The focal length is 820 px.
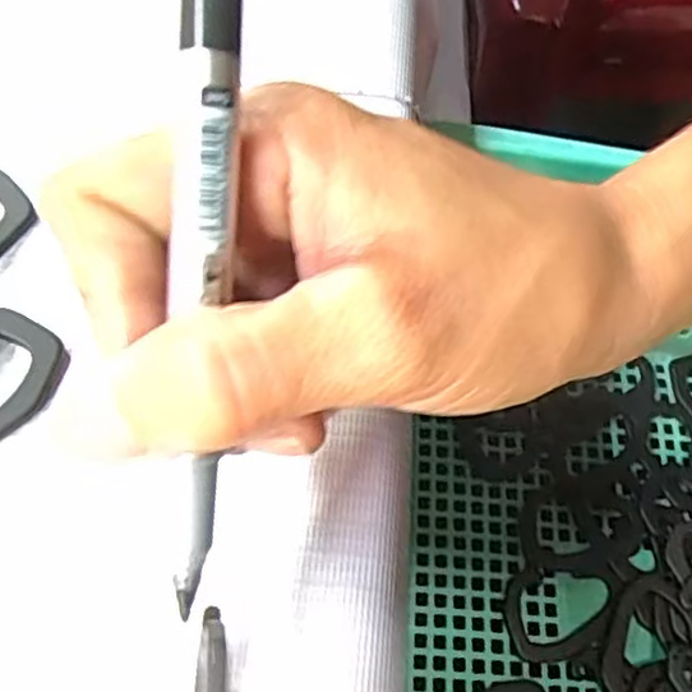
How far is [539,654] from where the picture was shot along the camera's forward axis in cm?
31.9

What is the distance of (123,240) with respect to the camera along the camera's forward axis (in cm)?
13.7

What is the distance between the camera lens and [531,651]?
0.319 m

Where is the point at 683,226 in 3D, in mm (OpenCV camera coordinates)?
(67, -24, 158)

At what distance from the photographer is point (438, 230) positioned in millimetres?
132

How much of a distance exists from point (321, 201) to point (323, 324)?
0.97 inches

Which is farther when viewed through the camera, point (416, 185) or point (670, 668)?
point (670, 668)

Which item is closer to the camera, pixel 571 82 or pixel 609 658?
pixel 609 658

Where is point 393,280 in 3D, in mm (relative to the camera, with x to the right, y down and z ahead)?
(7, -10, 125)

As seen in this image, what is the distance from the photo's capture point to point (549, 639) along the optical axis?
0.325 m

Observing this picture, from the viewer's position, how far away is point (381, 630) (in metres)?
0.175

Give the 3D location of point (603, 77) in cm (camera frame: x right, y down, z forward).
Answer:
(24.4, -25.5, 75.6)

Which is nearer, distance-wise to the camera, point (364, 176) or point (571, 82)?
point (364, 176)

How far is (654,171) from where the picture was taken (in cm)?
17.0

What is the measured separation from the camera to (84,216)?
0.135 m

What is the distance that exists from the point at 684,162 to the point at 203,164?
0.350 ft

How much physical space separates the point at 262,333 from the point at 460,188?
4.3cm

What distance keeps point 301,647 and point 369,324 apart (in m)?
0.083

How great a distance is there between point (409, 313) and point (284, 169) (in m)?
0.034

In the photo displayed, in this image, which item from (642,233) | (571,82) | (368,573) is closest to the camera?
(642,233)

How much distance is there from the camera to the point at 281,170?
0.447ft

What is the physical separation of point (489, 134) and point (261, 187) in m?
0.182

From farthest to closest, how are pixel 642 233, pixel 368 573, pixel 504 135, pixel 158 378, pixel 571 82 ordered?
pixel 571 82
pixel 504 135
pixel 368 573
pixel 642 233
pixel 158 378
